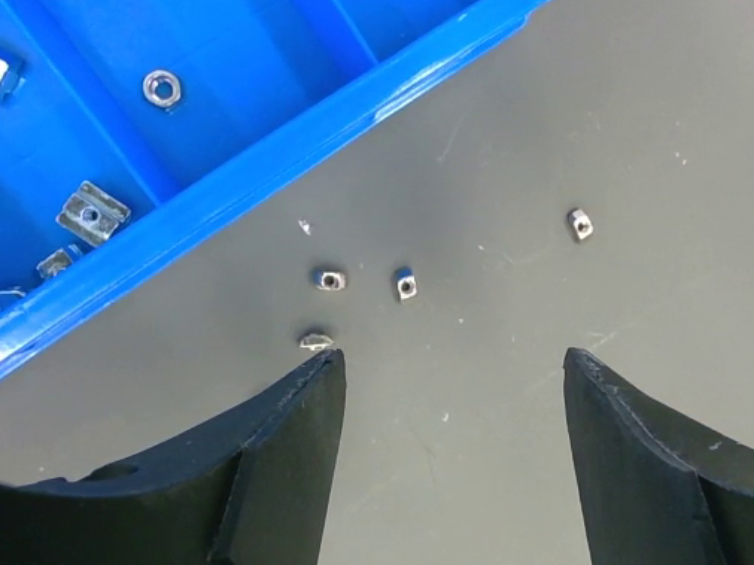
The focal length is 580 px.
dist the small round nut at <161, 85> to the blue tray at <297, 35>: 5.7 centimetres
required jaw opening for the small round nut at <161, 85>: 1.4 centimetres
